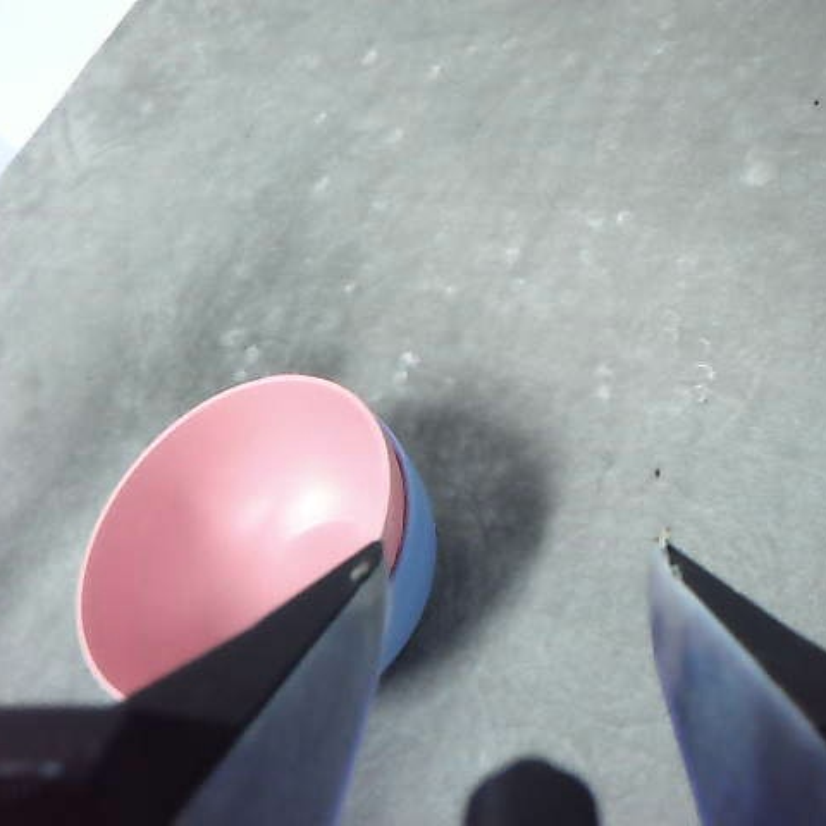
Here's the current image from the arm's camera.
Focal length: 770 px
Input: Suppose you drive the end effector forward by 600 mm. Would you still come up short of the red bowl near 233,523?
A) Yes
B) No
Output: B) No
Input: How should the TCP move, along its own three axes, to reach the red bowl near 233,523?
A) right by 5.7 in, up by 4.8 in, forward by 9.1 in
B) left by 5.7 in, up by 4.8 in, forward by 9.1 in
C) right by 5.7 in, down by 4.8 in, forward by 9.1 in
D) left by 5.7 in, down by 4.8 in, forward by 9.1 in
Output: D) left by 5.7 in, down by 4.8 in, forward by 9.1 in
